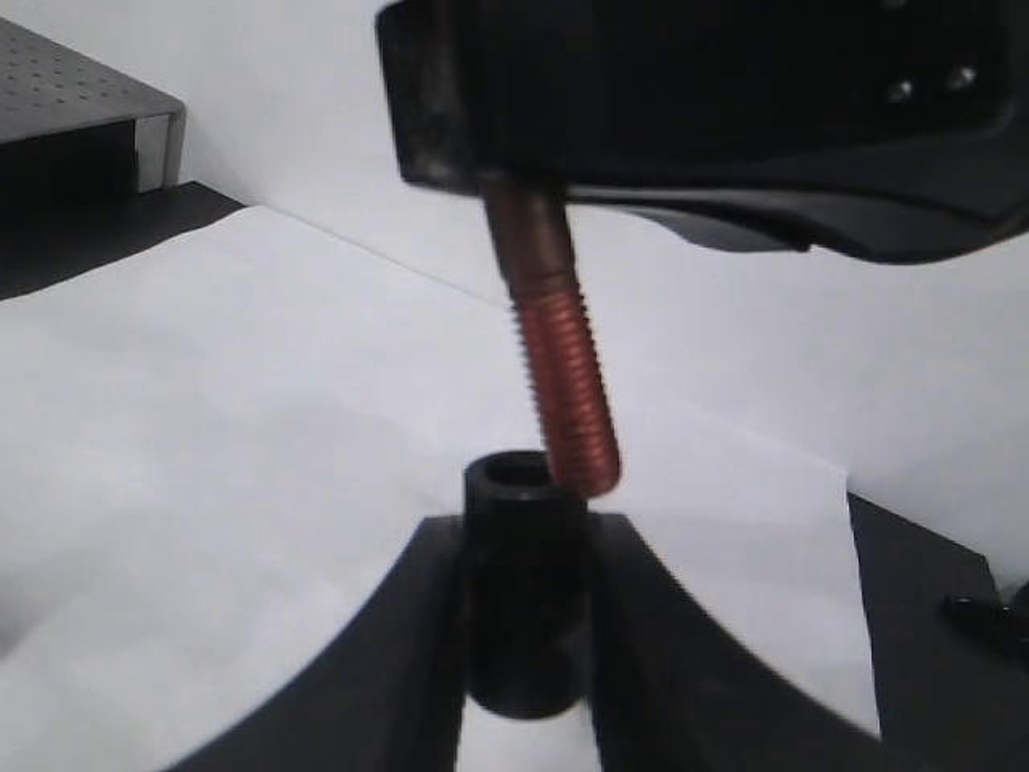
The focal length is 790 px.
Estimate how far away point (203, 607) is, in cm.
36.9
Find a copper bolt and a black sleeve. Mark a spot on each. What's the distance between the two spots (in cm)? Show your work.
Copper bolt: at (563, 388), depth ≈ 10.3 cm
Black sleeve: at (523, 597), depth ≈ 10.5 cm
Gap across the image ≈ 2.8 cm
Depth gap = 10.5 - 10.3 = 0.2 cm
Straight-line distance = √(gap across the image² + depth gap²) = √(2.8² + 0.2²) = 2.8 cm
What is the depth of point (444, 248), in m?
0.661
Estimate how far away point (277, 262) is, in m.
0.638
